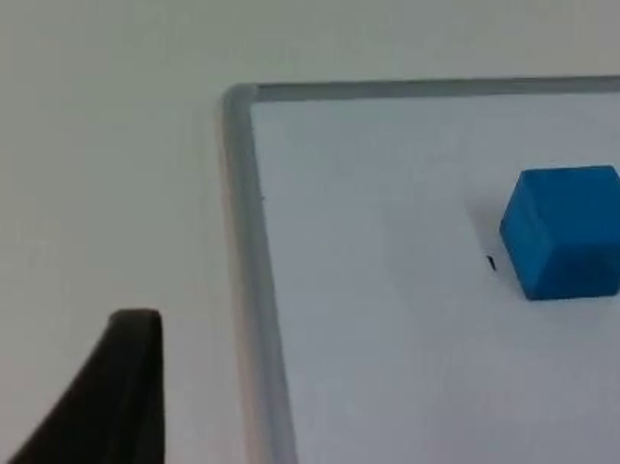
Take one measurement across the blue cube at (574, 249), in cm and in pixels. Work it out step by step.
True span ≈ 6.8 cm
Opposite edges: (570, 166), (577, 297)
Span in pixels = √((577 - 570)² + (297 - 166)²) = 131 px
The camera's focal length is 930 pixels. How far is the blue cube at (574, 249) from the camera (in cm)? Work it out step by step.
Depth = focal length · true span / span in pixels = 930 · 6.8 / 131 = 48.3 cm
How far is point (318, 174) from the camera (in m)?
0.557
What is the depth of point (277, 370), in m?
0.460
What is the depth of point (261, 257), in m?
0.511
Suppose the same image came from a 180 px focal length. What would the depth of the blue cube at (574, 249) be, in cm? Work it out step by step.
Depth = focal length · true span / span in pixels = 180 · 6.8 / 131 = 9.3 cm
